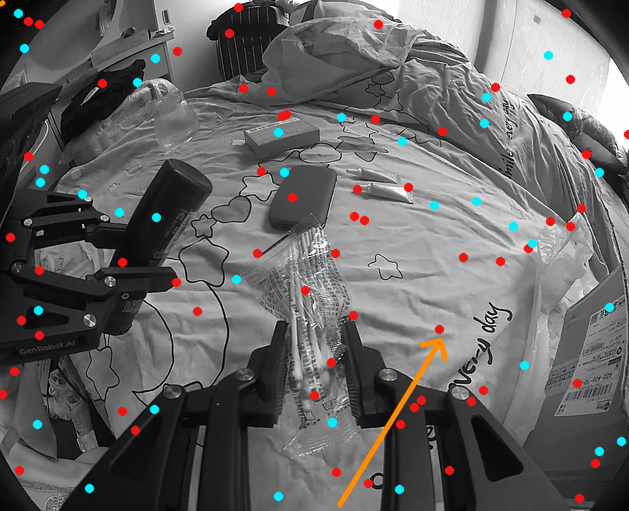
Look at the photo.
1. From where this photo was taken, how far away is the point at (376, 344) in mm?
184
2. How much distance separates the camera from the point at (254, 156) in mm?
326
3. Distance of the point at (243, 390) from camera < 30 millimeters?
no
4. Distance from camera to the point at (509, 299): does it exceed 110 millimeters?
yes
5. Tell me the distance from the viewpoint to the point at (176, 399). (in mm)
61
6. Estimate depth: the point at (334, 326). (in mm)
111
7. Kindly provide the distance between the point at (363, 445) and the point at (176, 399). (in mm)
145
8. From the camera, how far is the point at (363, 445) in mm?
142
